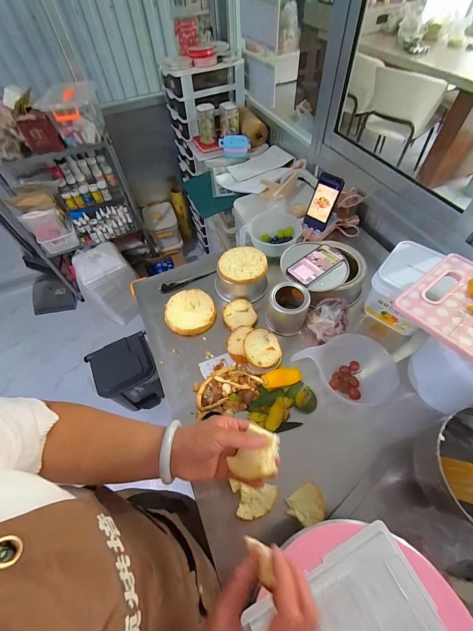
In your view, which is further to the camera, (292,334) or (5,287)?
(5,287)

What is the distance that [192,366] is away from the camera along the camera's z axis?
2.233 feet

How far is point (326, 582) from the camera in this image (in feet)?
1.155

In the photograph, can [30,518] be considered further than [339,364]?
No

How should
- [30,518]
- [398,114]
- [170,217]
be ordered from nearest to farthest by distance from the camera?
1. [30,518]
2. [170,217]
3. [398,114]

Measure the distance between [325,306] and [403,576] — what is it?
1.568ft

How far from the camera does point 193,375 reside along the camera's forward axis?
666 millimetres

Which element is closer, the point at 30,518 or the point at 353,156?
the point at 30,518

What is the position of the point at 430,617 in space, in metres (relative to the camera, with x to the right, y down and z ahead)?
(0.239, 0.372, 0.334)

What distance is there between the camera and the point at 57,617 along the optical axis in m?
0.182

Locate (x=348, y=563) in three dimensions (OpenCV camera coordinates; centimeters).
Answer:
(15.1, 33.2, 36.4)

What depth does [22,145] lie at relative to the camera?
3.562 feet

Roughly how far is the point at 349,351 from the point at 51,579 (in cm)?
58.9

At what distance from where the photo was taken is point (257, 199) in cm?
103.5

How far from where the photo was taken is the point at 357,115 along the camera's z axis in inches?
87.77

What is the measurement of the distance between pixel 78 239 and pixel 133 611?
5.034 feet

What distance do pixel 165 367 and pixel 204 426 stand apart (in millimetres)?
353

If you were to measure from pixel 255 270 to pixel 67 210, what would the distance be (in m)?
1.175

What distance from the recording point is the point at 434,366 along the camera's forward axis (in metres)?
0.610

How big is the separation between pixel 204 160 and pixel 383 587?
1.424 m

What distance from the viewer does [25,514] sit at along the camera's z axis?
0.729ft

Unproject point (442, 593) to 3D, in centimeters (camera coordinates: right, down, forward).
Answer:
(26.7, 36.1, 35.3)

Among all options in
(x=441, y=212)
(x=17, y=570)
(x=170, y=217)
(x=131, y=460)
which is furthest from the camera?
(x=170, y=217)
